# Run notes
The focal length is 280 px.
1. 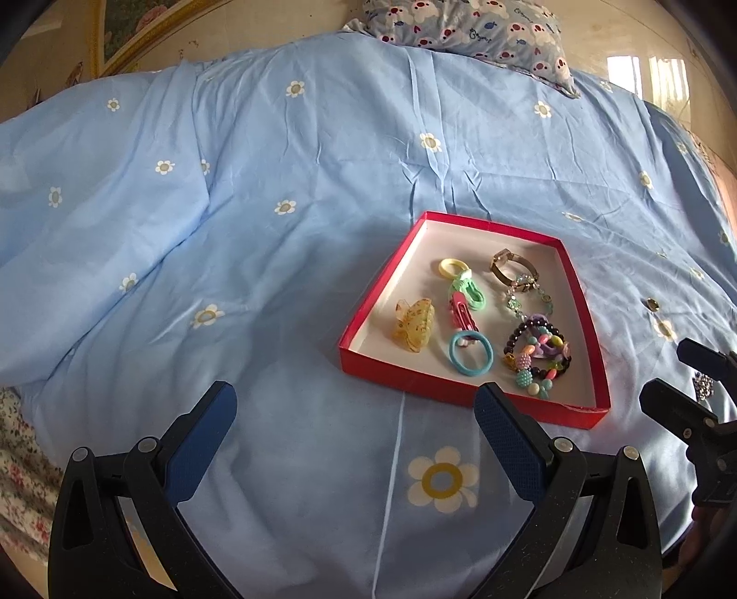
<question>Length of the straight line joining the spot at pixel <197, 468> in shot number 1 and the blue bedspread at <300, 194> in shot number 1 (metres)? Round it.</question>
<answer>Around 0.57 m</answer>
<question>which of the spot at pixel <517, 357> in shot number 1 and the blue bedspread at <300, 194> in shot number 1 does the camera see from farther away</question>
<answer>The blue bedspread at <300, 194> in shot number 1</answer>
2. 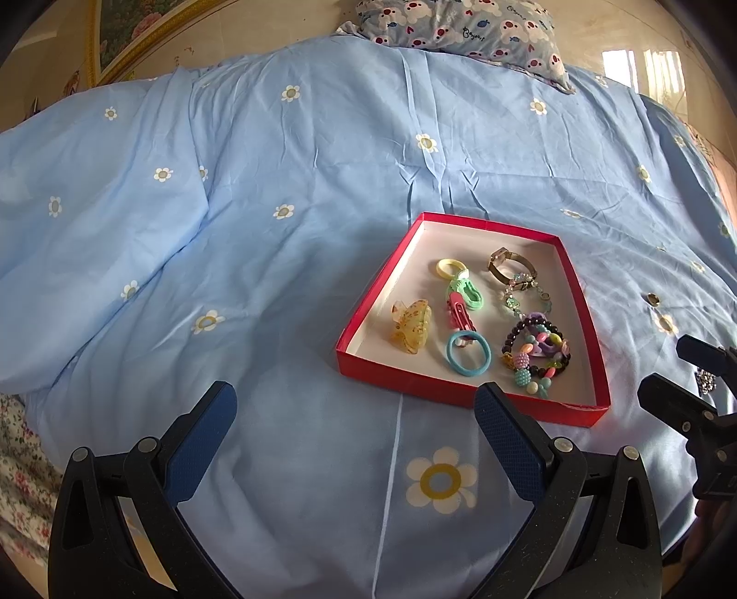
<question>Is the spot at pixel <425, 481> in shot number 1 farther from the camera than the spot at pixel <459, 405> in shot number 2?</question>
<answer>No</answer>
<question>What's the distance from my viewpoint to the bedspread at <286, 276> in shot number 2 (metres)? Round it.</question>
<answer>Around 0.38 m</answer>
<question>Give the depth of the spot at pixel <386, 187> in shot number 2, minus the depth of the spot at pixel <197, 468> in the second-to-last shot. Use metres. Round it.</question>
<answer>0.46 m</answer>
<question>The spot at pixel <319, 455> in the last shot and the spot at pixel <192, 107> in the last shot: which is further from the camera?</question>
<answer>The spot at pixel <192, 107> in the last shot</answer>
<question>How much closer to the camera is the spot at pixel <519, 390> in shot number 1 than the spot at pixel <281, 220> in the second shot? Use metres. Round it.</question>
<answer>0.35 m</answer>
